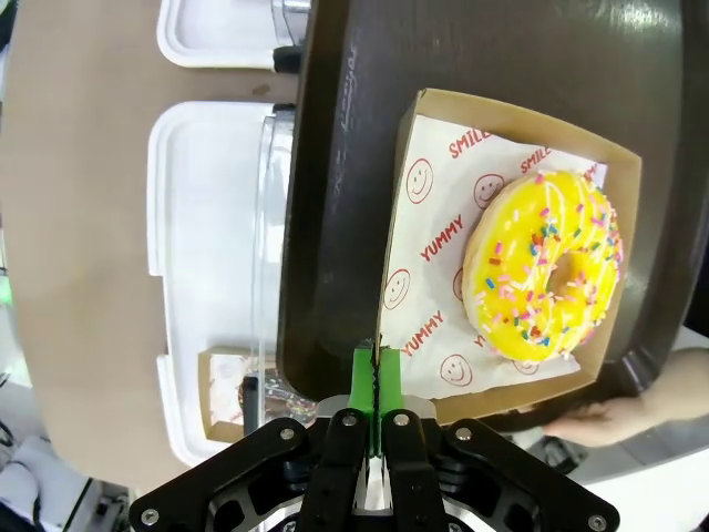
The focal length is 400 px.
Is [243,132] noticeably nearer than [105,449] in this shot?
Yes

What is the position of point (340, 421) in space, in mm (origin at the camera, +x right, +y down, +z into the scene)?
(-4, 41, 107)

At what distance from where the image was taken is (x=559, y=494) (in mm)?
76

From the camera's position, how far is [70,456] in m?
0.502

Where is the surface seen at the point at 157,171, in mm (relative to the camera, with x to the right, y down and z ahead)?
(-197, -104, 358)

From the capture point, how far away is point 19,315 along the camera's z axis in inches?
16.52

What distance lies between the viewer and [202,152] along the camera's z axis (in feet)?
1.218

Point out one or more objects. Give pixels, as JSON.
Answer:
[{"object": "donut box", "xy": [443, 300]}]

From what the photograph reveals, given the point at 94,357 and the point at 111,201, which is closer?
the point at 111,201

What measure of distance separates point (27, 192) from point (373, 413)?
1.660 ft

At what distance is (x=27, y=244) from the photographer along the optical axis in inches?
15.37

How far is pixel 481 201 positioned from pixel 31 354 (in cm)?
61.0

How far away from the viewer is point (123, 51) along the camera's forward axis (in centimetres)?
33.5

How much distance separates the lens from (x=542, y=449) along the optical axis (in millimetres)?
1154

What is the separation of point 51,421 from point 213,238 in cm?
44.0

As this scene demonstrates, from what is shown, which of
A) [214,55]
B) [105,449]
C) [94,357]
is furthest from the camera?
[105,449]

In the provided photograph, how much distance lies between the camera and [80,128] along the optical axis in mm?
356

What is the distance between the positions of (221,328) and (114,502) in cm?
209.5
